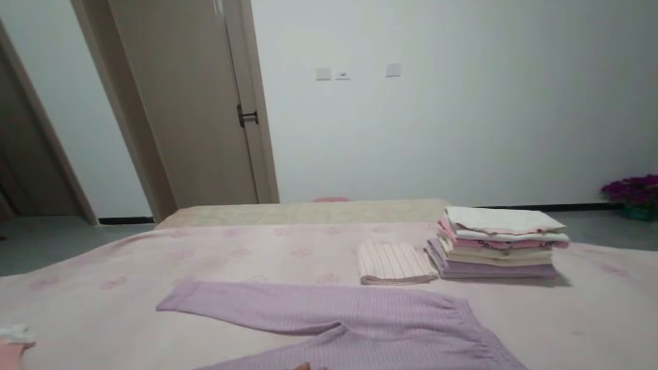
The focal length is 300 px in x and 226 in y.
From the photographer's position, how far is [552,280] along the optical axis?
21.32 inches

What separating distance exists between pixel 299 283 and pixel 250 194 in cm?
185.4

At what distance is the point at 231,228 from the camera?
2.976 ft

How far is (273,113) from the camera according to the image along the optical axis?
3.181 meters

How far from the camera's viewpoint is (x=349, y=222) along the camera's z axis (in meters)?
0.922

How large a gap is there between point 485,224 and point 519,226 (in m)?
0.057

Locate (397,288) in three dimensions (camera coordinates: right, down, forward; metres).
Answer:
(0.131, 0.262, 0.540)

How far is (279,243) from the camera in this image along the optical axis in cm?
77.1

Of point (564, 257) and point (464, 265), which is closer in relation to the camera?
point (464, 265)

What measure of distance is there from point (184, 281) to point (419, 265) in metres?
0.488

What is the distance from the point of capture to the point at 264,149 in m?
1.996

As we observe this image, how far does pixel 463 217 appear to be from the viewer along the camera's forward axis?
0.566m

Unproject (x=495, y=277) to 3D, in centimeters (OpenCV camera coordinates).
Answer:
(32.7, 24.1, 55.3)

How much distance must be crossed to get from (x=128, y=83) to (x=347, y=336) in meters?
2.137

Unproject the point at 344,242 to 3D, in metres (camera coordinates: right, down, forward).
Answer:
(0.040, 0.203, 0.772)

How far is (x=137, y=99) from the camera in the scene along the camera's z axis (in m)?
1.911

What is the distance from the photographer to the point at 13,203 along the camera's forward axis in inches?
88.93

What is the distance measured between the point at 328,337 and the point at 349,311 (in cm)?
7.7

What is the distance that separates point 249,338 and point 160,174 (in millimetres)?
1984

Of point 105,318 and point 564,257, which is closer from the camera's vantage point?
point 105,318
